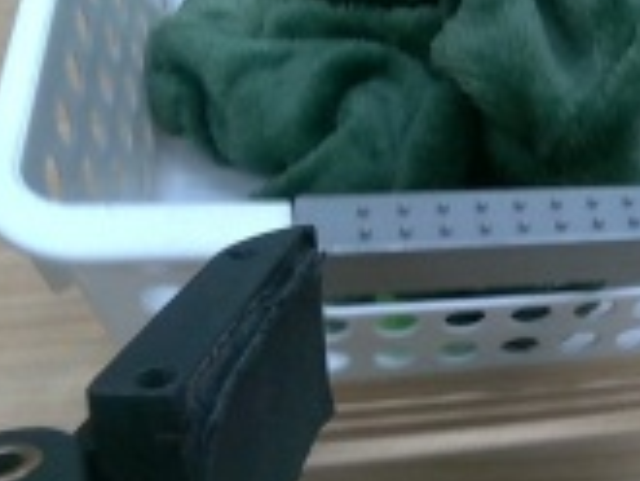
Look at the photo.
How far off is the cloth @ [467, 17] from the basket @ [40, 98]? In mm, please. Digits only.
78
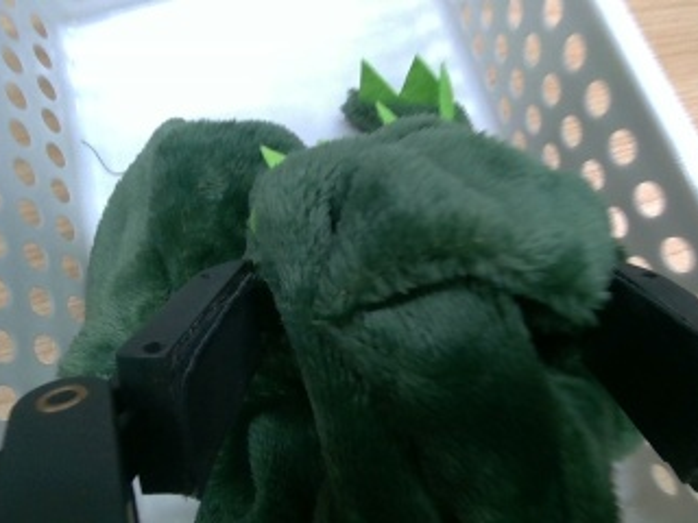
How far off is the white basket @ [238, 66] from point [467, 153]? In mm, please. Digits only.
147
